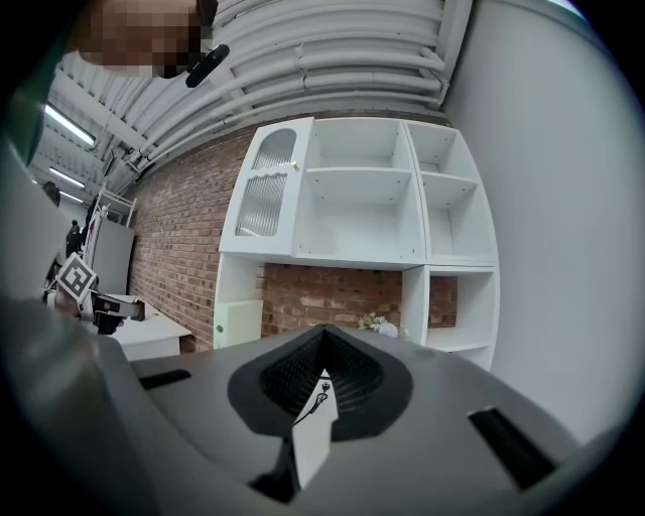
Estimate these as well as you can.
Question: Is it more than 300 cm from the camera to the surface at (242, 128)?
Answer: No.

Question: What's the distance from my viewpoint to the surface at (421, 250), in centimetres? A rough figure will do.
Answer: 41

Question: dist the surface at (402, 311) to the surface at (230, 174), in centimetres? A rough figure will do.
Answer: 146

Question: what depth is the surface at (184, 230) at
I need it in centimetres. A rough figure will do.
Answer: 102

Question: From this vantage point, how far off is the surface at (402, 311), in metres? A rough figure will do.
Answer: 0.56

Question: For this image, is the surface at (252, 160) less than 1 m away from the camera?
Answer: Yes.

